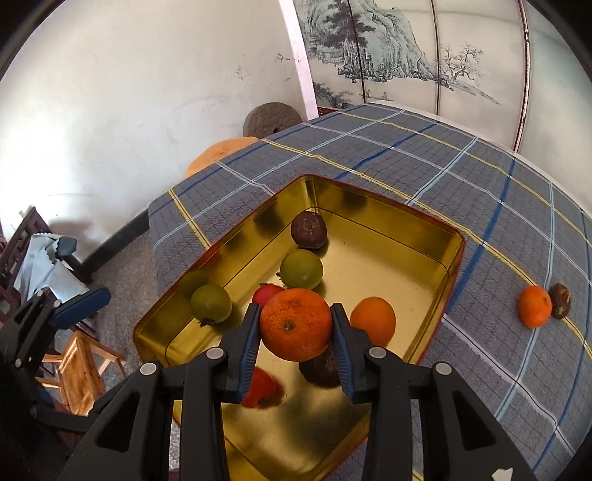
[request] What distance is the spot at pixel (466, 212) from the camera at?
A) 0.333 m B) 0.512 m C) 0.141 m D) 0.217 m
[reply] D
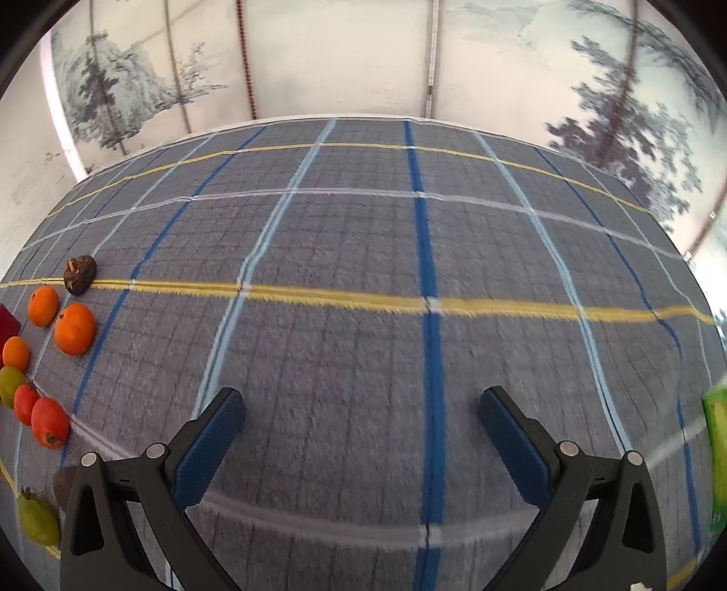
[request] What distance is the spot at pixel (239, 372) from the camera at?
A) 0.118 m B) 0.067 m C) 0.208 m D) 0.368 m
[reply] A
